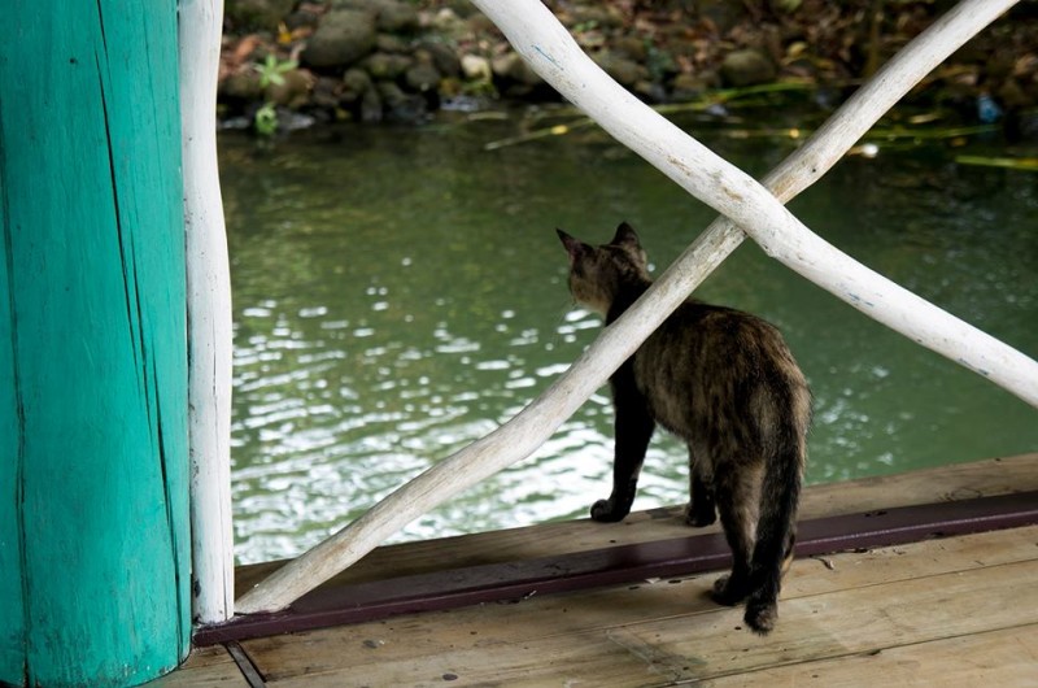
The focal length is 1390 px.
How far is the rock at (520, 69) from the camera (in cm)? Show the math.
Edges: (501, 54), (532, 86)
Physical size: about 32.9 cm
Apparent size = sqrt((532 - 501)^2 + (86 - 54)^2) = 45 px
Depth = focal length * physical size / apparent size = 1390 * 32.9 / 45 = 1016.2 cm
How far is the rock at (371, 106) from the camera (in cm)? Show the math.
Edges: (371, 85), (371, 122)
Physical size: about 26.5 cm
Apparent size = 122 - 85 = 37 px
Depth = focal length * physical size / apparent size = 1390 * 26.5 / 37 = 995.5 cm
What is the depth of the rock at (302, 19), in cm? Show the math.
Edges: (286, 19), (319, 18)
Physical size: about 25.6 cm
Apparent size = sqrt((319 - 286)^2 + (19 - 18)^2) = 33 px
Depth = focal length * physical size / apparent size = 1390 * 25.6 / 33 = 1078.3 cm
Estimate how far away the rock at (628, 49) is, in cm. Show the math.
Edges: (614, 42), (646, 56)
Physical size: about 27.0 cm
Apparent size = sqrt((646 - 614)^2 + (56 - 42)^2) = 35 px
Depth = focal length * physical size / apparent size = 1390 * 27.0 / 35 = 1072.3 cm
